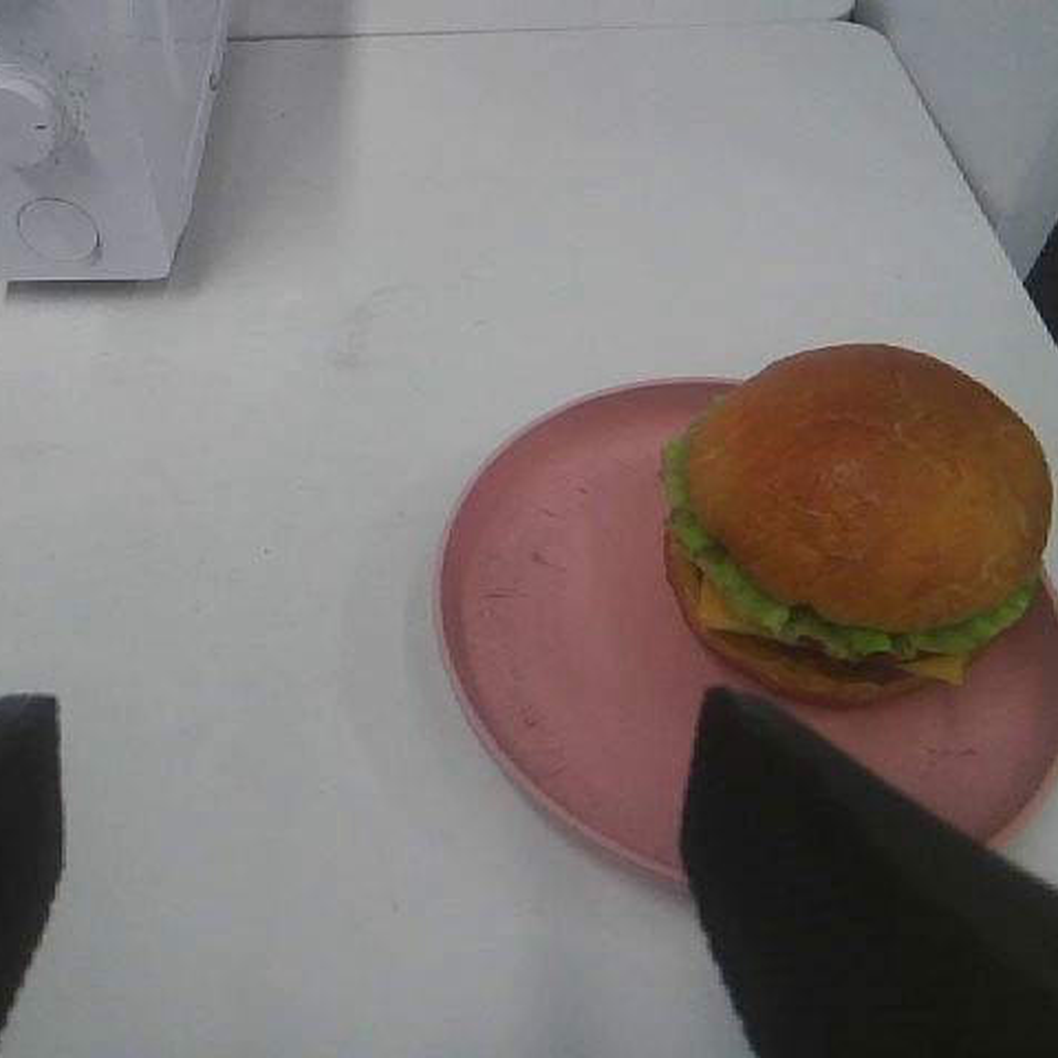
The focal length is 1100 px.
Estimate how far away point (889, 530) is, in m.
0.308
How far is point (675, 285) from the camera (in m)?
0.524
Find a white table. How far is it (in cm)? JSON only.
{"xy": [221, 574], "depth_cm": 42.8}
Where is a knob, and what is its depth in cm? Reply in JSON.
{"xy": [16, 113], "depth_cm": 43.4}
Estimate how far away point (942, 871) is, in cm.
8.1
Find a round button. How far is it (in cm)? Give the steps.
Pixel: (58, 232)
Endpoints: (18, 229), (98, 229)
Size in pixels = 98 - 18 = 80 px
Physical size ≈ 3.6 cm
Depth = focal length * physical size / size in pixels = 1100 * 3.6 / 80 = 49.5 cm
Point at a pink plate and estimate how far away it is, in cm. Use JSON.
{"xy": [549, 640], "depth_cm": 39.6}
